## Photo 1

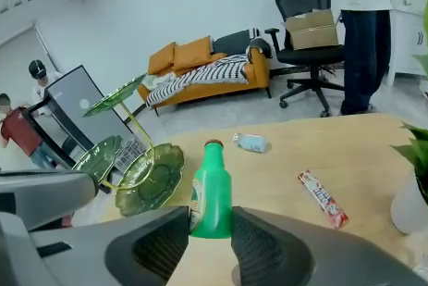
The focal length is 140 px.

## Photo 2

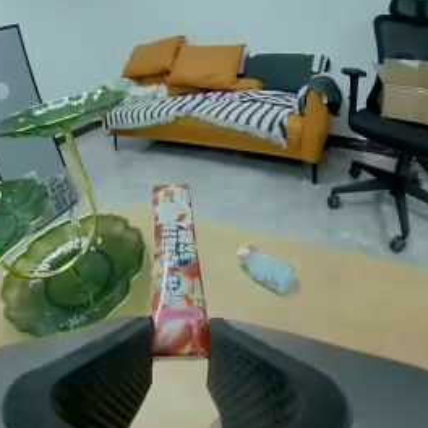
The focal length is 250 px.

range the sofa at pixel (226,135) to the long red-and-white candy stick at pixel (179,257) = 136.9 cm
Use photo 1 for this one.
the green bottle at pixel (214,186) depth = 11.0 cm
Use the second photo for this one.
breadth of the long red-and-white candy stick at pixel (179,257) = 2.4 cm
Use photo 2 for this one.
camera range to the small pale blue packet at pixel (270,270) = 32.0 cm
